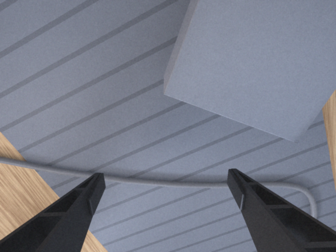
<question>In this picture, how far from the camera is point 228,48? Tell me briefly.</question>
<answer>6.4 centimetres from the camera.</answer>
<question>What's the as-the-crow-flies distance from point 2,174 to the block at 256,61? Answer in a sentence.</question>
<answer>I'd say 20.1 centimetres.</answer>
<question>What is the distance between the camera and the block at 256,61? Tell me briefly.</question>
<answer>6.6 centimetres from the camera.</answer>
